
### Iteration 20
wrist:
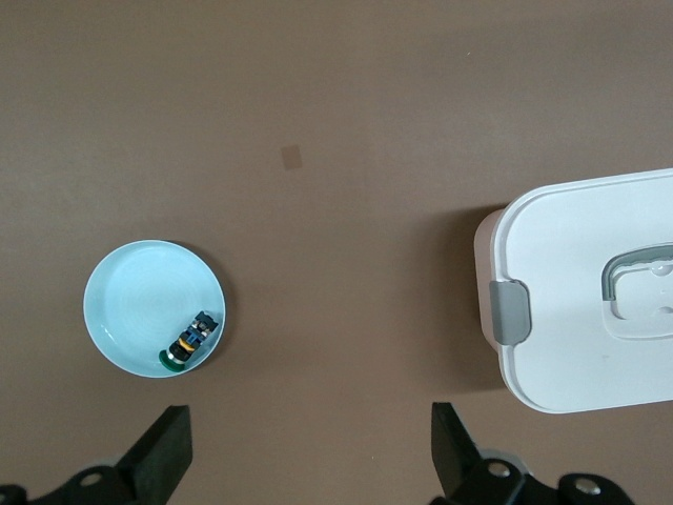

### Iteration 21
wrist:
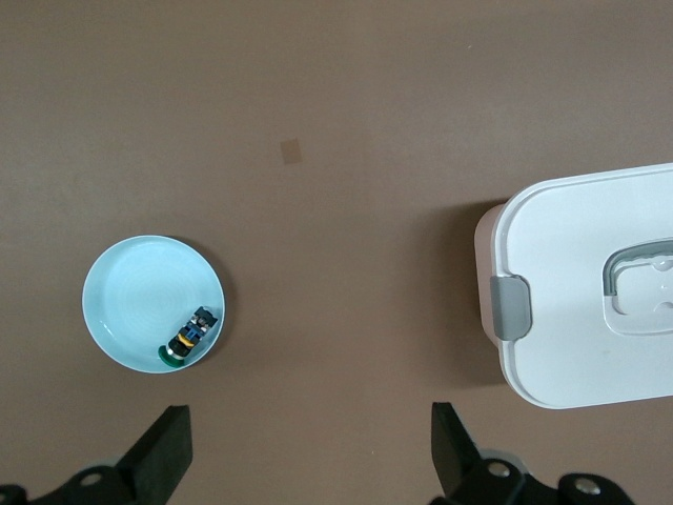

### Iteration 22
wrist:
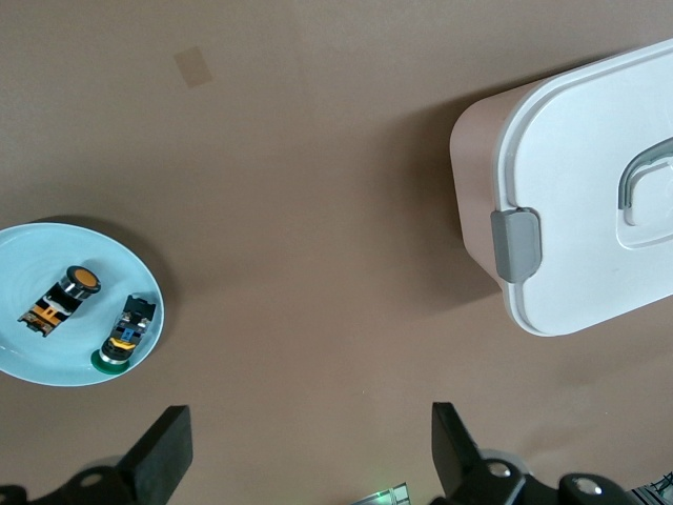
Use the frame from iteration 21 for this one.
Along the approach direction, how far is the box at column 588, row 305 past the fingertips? 24 centimetres
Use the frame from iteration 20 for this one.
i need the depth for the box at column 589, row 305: 40 centimetres
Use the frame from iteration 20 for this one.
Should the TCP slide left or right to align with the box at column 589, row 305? Right
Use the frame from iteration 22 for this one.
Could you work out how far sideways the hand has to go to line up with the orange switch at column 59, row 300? Left by 25 centimetres
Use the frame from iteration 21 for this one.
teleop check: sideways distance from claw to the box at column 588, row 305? Right by 26 centimetres
